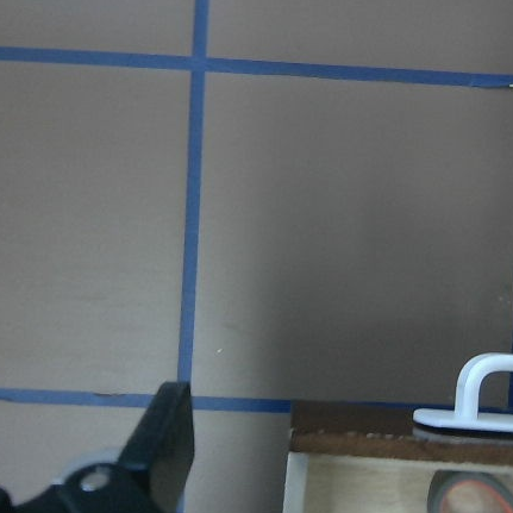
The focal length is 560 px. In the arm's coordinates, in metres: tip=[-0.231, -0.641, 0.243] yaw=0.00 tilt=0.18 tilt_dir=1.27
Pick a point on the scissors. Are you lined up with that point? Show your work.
Scissors: at (454, 490)
Going straight down, the gripper lands at: (325, 294)
Error right in the image: about 0.063 m
Error up in the image: about -0.095 m
Image right, in the arm's axes = (cos(yaw), sin(yaw)) = (cos(0.00), sin(0.00)) = (1.000, 0.000)
Image up, in the arm's axes = (-sin(yaw), cos(yaw)) = (0.000, 1.000)
Move = error right * image right + error up * image up = 0.063 * (1.000, 0.000) + (-0.095) * (0.000, 1.000) = (0.063, -0.095) m
Target = tip + move = (-0.231, -0.641) + (0.063, -0.095) = (-0.168, -0.736) m
Length of the move = sqrt(0.063^2 + (-0.095)^2) = 0.114 m
Lined up (within 0.02 m)? 0.114 >= 0.02, so no
